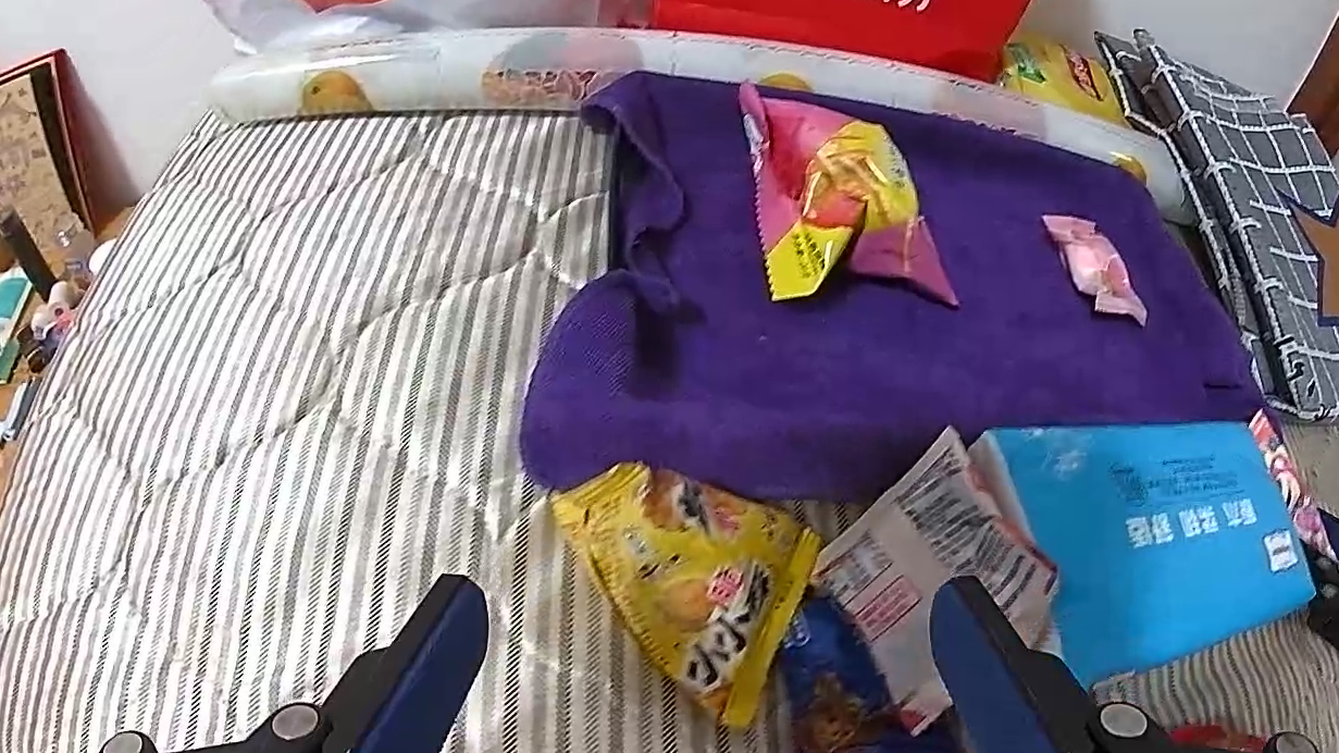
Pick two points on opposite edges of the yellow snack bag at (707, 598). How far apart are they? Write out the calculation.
Actual size ~ 7.1 cm
Opposite edges: (567, 543), (786, 629)
Size in the image = sqrt((786 - 567)**2 + (629 - 543)**2) = 235 px
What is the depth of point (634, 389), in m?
0.206
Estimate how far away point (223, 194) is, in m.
0.276
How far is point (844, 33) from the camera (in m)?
0.356
